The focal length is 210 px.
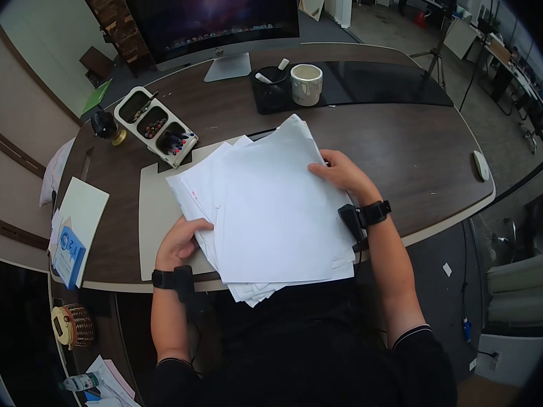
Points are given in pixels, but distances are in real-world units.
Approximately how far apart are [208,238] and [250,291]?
5.19 inches

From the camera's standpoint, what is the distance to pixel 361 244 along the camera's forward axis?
1.262 ft

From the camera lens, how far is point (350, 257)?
393mm

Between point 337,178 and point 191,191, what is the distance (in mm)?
298

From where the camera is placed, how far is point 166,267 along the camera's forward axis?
1.115 ft

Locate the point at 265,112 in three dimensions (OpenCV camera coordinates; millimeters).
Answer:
(-15, -260, 561)

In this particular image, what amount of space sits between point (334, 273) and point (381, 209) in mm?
156

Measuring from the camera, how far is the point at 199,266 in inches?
16.48

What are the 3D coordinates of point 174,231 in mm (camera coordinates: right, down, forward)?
(-182, 52, 361)

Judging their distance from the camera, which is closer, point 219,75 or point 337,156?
point 337,156

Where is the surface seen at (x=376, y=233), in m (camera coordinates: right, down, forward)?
(0.189, 0.053, 0.340)

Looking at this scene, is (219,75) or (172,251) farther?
(219,75)

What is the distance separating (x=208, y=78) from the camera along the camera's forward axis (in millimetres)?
640

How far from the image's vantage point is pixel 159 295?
1.086 ft

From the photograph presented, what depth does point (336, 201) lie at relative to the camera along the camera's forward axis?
1.389 ft

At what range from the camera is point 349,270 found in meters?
0.387

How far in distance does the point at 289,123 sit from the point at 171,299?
418 millimetres

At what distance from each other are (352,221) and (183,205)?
323 millimetres

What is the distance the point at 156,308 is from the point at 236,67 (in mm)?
783

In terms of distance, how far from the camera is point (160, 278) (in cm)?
33.6
